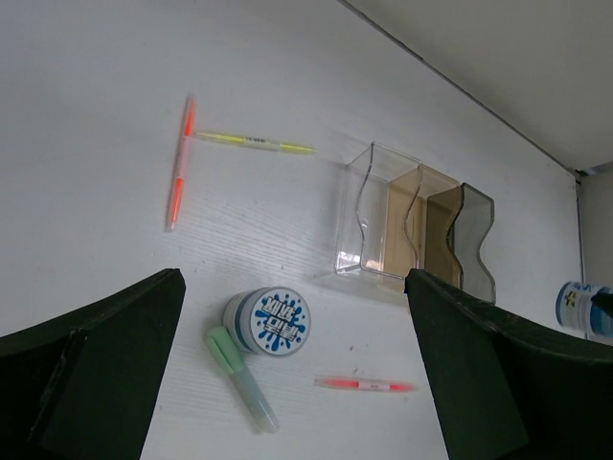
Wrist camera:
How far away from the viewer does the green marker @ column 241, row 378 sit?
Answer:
14.8 inches.
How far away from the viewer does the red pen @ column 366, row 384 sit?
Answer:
17.9 inches.
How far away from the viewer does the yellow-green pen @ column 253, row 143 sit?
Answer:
17.2 inches.
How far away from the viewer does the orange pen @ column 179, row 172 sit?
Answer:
15.1 inches.
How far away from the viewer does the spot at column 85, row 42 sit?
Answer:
14.3 inches.
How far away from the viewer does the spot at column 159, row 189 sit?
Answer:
14.7 inches.
